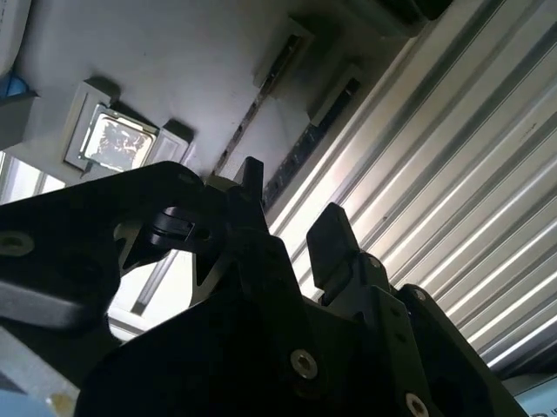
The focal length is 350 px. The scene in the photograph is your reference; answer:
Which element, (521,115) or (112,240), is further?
(521,115)

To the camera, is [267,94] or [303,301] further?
[267,94]

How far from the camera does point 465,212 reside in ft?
0.781

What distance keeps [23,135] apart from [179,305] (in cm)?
16.4

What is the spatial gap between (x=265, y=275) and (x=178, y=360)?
0.088ft

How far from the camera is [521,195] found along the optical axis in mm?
231

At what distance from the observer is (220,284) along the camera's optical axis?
9.3cm

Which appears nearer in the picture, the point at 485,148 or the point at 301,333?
the point at 301,333

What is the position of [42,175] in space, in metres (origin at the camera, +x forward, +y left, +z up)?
(0.229, 0.158, 0.022)

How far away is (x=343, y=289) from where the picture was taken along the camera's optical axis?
114 millimetres

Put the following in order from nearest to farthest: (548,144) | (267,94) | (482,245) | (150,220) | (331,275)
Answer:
(150,220)
(331,275)
(267,94)
(548,144)
(482,245)

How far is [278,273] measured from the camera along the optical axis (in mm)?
84

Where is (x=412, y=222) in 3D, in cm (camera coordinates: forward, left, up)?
(24.3, -9.5, -1.1)

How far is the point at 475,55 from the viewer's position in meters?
0.190

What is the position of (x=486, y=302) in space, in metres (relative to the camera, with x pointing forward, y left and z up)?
(0.278, -0.170, -0.078)

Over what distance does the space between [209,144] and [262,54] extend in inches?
2.38

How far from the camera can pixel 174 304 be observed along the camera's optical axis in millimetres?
283

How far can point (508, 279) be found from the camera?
0.872ft

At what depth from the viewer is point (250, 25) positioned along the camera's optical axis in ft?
0.582

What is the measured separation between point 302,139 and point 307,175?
0.087ft

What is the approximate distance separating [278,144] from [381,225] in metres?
0.096

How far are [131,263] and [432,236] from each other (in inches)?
8.62

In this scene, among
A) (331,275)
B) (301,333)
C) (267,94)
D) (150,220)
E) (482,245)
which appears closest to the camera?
(301,333)
